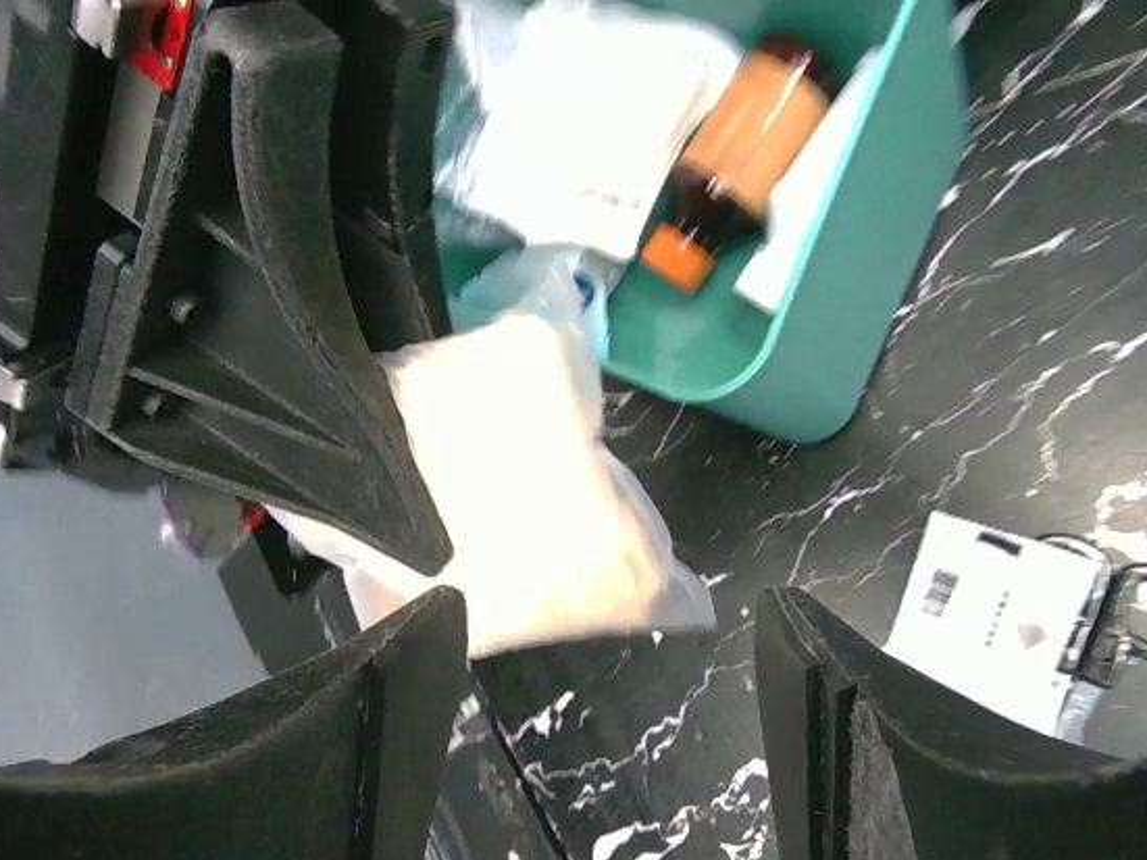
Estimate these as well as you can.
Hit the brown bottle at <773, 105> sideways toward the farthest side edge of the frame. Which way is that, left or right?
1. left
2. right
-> 1.
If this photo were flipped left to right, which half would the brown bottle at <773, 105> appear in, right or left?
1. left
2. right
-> 1.
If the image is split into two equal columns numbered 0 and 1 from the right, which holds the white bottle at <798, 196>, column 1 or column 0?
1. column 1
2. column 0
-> 2.
